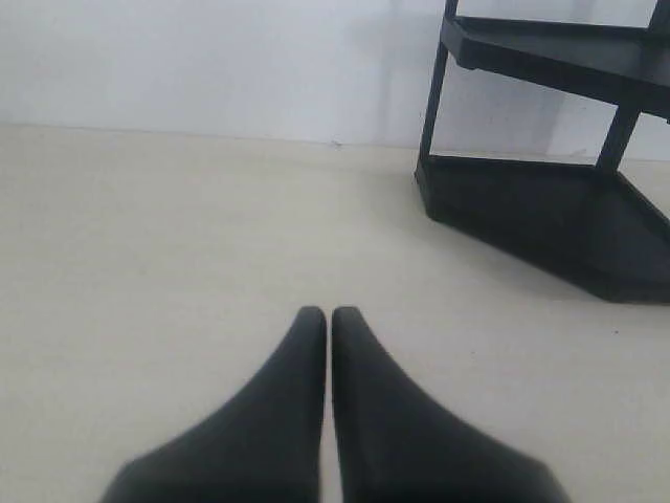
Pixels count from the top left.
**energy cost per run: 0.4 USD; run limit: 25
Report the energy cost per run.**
The energy cost per run is 0.4 USD.

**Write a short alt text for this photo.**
A gripper's view of a mostly empty pale surface, with a tiered rack at the right in front of a light wall.

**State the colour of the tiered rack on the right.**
The tiered rack is black.

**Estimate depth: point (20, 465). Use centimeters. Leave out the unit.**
28.9

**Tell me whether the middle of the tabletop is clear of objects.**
Yes, the middle of the tabletop is clear.

